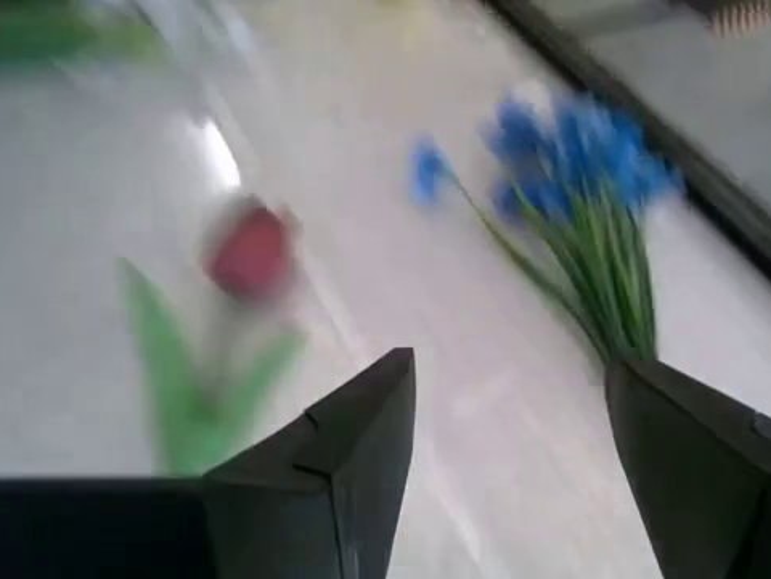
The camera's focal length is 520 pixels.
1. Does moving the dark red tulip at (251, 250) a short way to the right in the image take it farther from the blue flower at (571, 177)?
no
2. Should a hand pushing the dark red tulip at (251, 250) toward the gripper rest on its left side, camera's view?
yes
